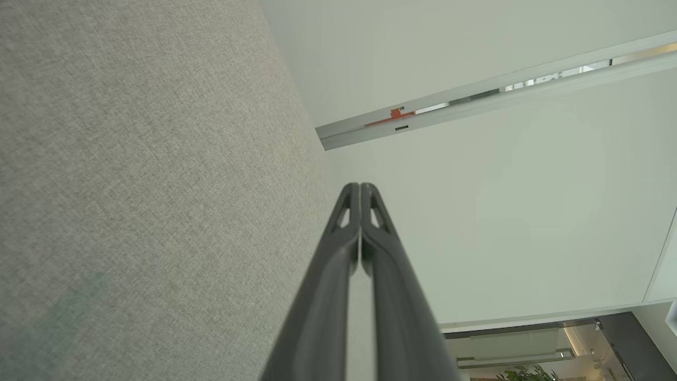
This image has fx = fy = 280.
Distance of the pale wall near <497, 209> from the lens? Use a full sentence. The pale wall near <497, 209> lies at roughly 83 cm from the camera.
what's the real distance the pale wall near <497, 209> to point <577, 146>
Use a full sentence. The distance of the pale wall near <497, 209> from point <577, 146> is about 27 cm.
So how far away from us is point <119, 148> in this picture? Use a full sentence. The camera is separated from point <119, 148> by 15 cm.
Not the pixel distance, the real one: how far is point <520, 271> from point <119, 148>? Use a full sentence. Point <520, 271> and point <119, 148> are 115 cm apart.
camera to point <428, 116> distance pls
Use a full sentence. The z-distance from the camera to point <428, 116> is 71 cm.
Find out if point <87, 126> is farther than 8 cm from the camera Yep.
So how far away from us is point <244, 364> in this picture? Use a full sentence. Point <244, 364> sits 21 cm from the camera.
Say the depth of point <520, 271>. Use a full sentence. From the lens, point <520, 271> is about 96 cm away.
